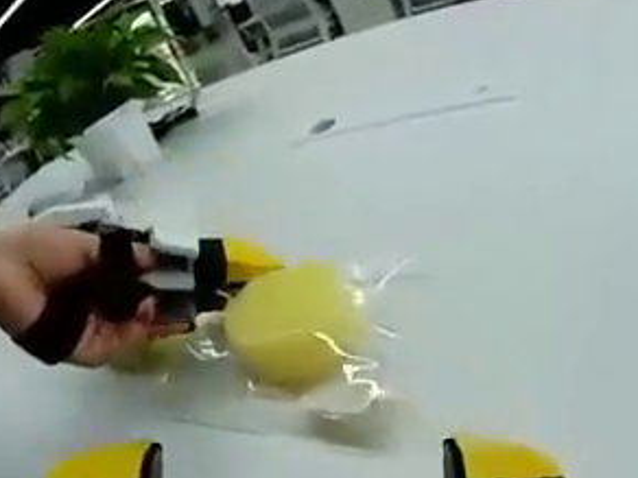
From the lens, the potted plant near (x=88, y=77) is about 71.6 centimetres away.
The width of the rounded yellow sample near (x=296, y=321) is 7.4 centimetres.
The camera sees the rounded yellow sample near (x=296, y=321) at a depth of 25.0 centimetres.
